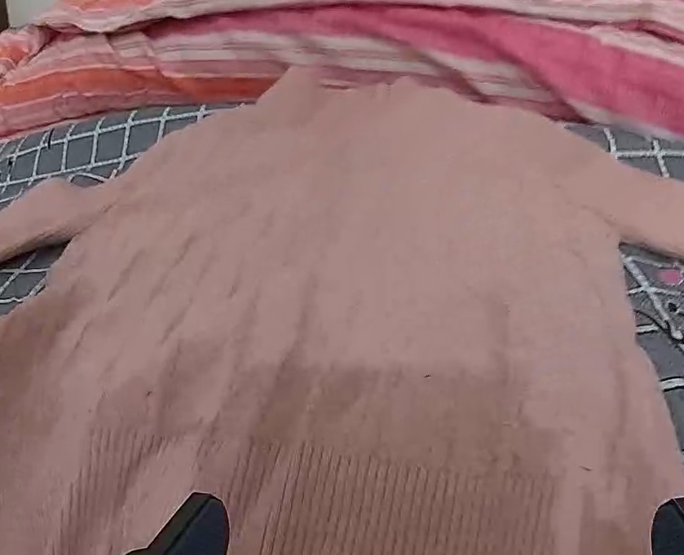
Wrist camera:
What's the distance to the point at (570, 356) from the camera position? I need it in inches. Digits only.
7.3
What's the spatial distance between the point at (342, 222) and the point at (84, 327)? I need it in inches. Digits only.
6.3
The point at (84, 327) nearer to the lens than the point at (623, 197)?
yep
Find the distance between the point at (59, 114) and the camera. I need it in inches. Digits only.
24.5
distance camera the point at (342, 222)
I need it in inches. Digits only.
11.9
Guess how far the point at (87, 345) is from the lens. I need it in inches. Digits only.
9.0
what depth is the point at (99, 86) at
I need it in inches. Digits only.
22.9
